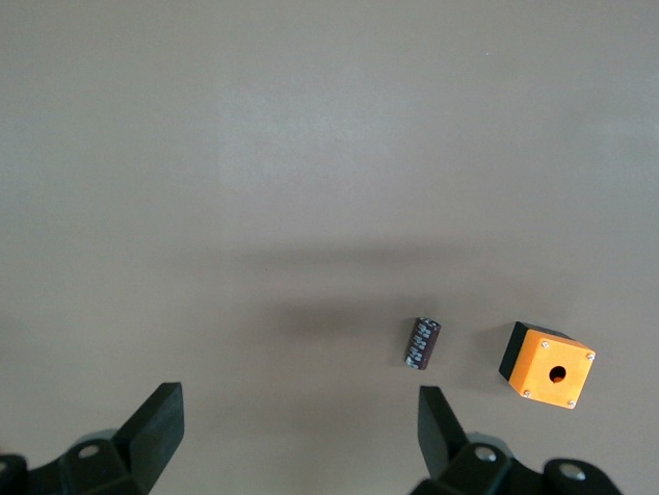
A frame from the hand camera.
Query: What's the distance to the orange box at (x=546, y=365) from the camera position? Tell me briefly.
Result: Somewhere near 47.7 cm.
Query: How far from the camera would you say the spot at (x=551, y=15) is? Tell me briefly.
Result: It's 47.7 cm away.
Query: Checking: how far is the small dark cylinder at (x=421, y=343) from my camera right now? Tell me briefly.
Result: 51.1 cm, roughly.
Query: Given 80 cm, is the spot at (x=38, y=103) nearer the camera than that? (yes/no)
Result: Yes
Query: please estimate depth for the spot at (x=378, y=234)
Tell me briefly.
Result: It's roughly 51.3 cm from the lens.
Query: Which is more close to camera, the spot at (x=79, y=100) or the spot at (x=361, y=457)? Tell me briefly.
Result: The spot at (x=79, y=100) is closer.
